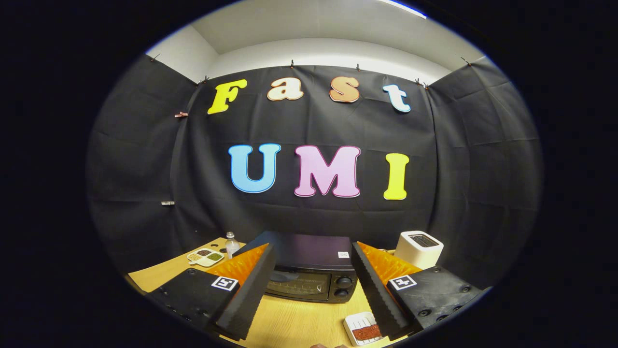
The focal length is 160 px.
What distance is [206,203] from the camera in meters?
0.825

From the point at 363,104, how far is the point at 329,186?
0.631 metres

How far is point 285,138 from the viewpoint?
0.869 m

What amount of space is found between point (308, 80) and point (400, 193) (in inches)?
39.96

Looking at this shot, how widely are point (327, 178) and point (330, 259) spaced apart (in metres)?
0.560

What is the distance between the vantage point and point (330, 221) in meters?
0.845

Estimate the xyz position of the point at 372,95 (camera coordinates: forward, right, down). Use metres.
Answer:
(0.863, 0.389, -0.646)

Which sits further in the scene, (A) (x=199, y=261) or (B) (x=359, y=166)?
(B) (x=359, y=166)

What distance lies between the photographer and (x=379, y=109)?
86.0 cm

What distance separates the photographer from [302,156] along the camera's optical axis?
0.866 m

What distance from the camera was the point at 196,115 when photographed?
86.4 centimetres

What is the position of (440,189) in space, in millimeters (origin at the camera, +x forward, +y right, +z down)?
(808, 844, 67)

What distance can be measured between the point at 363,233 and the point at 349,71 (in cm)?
127.1

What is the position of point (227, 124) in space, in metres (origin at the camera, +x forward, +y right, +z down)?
(0.872, -0.566, -0.418)

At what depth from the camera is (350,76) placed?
87.0 cm

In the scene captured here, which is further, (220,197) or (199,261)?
(220,197)

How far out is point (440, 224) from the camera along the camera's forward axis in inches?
30.95

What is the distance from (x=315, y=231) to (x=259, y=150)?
0.619 meters

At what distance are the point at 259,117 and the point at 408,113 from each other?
99.6cm

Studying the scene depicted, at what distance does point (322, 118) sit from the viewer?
0.865m
